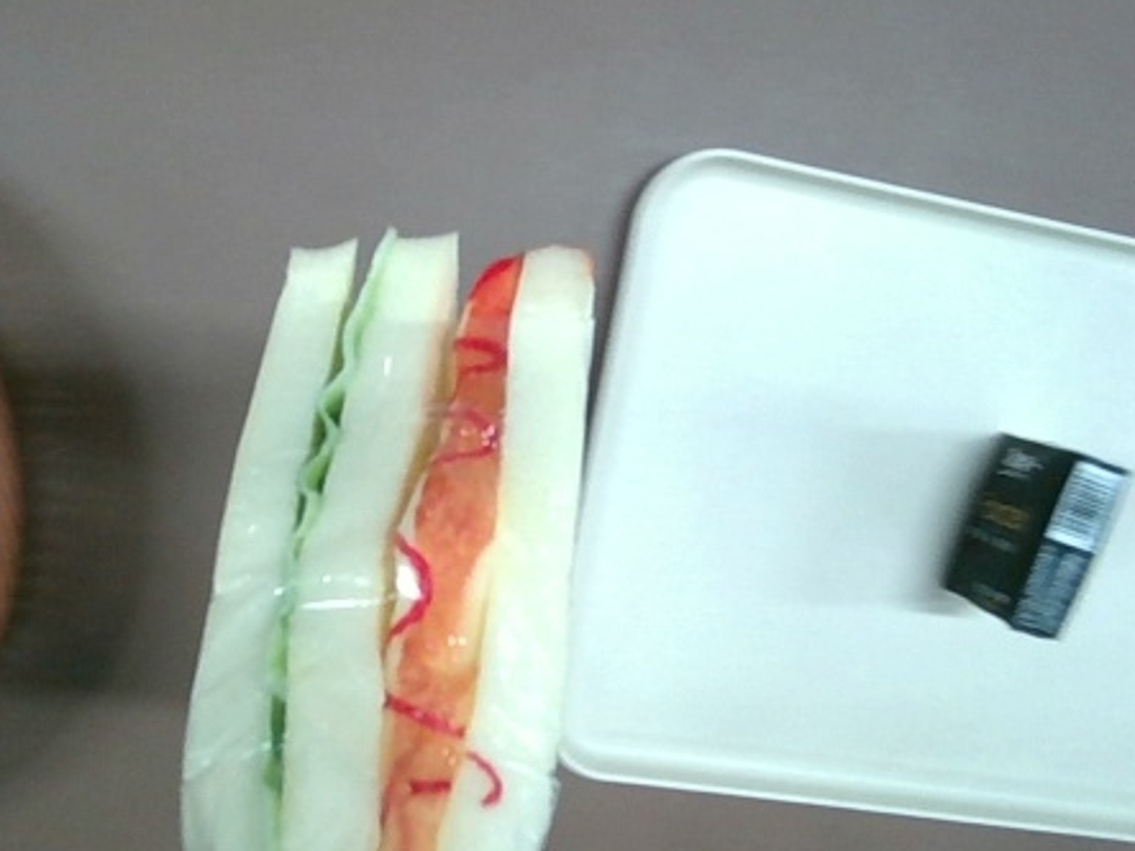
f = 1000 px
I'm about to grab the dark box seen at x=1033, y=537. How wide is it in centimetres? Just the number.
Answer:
5.4
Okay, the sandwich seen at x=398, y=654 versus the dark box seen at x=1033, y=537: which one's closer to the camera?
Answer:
sandwich
